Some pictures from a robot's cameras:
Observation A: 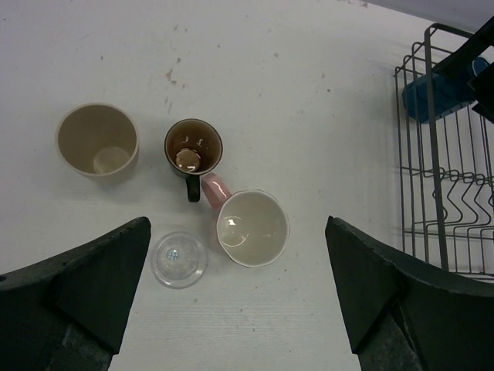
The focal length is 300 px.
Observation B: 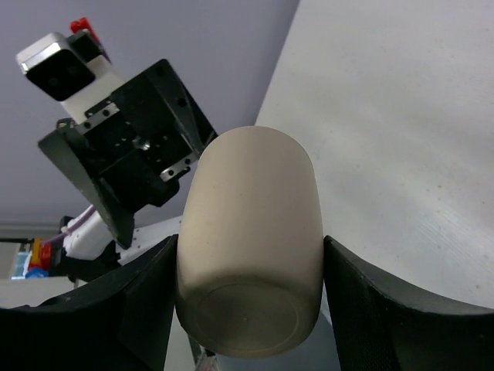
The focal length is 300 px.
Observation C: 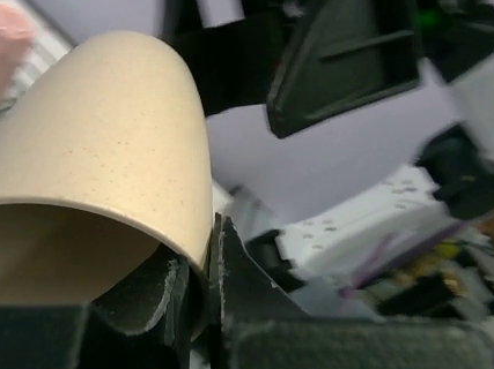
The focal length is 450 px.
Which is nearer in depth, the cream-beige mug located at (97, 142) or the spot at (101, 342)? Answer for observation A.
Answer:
Closer: the spot at (101, 342)
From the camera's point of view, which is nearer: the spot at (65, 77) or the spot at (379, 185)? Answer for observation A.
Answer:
Pretty sure it's the spot at (65, 77).
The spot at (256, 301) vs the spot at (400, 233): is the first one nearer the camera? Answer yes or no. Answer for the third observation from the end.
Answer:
yes
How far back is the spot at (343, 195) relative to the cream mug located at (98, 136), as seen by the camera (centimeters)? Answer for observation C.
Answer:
That's about 78.3cm.
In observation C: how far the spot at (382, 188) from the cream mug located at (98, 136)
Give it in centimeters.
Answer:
~48.6cm
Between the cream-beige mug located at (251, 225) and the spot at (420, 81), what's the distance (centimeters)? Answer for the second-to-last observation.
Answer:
Around 41.1cm, point to point.
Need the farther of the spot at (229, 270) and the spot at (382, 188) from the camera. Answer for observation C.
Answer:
The spot at (382, 188).
